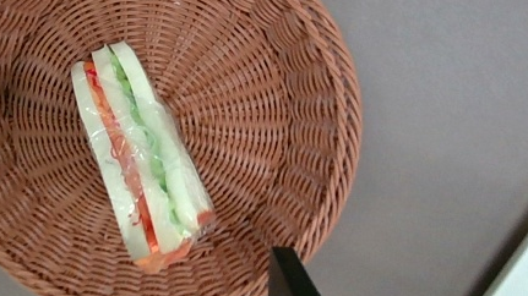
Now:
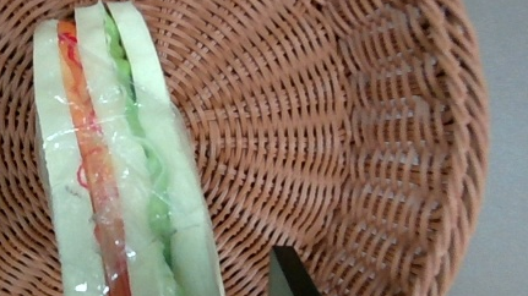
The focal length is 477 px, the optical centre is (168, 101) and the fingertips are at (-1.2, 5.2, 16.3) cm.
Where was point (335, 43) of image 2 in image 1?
[263, 35]
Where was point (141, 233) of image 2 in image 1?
[147, 176]
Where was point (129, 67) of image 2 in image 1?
[129, 85]
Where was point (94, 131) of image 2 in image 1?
[115, 127]
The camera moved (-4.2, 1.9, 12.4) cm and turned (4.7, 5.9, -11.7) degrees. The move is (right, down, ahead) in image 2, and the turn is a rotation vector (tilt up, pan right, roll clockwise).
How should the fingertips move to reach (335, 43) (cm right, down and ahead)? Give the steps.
In image 1: (263, 35)
Lens distortion: small
With the camera's turn undone = (263, 35) rotated by (-4.7, -5.9, 11.7) degrees = (220, 90)
Disparity in x = 220 - 335 = -115 px
Pixels from centre = 220 - 168 = 52 px
Depth = (focal length * move right - pixels from centre * move ahead) / disparity = (477 * (-4.2) - 52 * 12.4) / (-115) = (-2003.4 - 644.8) / (-115) = -2648.2 / (-115) = 23.0 cm
Right of the camera = (x - centre x) * depth / focal length = (335 - 168) * 23.0 / 477 = 8.1 cm
Down from the camera = (y - centre y) * depth / focal length = (43 - 101) * 23.0 / 477 = -2.8 cm
Offset = (right, down, depth) - fingertips = (8.1, -2.8, 23.0) - (-1.2, 5.2, 16.3) = (9.3, -8.0, 6.7) cm
Between the fingers? no
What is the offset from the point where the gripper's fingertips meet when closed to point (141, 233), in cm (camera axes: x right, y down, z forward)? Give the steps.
In image 1: (147, 176)
Lens distortion: small
With the camera's turn undone = (147, 176) rotated by (-4.7, -5.9, 11.7) degrees = (78, 206)
Disparity in x = 78 - 141 = -63 px
Pixels from centre = 78 - 168 = -90 px
Depth = (focal length * move right - pixels from centre * move ahead) / disparity = (477 * (-4.2) - (-90) * 12.4) / (-63) = (-2003.4 - (-1116)) / (-63) = -887.4 / (-63) = 14.1 cm
Right of the camera = (x - centre x) * depth / focal length = (141 - 168) * 14.1 / 477 = -0.8 cm
Down from the camera = (y - centre y) * depth / focal length = (233 - 101) * 14.1 / 477 = 3.9 cm
Offset = (right, down, depth) - fingertips = (-0.8, 3.9, 14.1) - (-1.2, 5.2, 16.3) = (0.4, -1.3, -2.2) cm
Between the fingers? maybe
